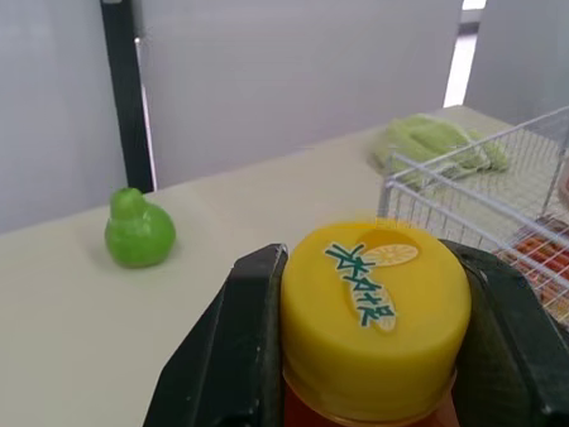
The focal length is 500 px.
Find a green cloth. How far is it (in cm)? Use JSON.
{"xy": [422, 138], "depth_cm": 74.1}
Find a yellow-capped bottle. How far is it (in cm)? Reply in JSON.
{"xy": [374, 293], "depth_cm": 7.8}
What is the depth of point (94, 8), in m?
0.654
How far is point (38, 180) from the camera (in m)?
0.713
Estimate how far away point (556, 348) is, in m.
0.065
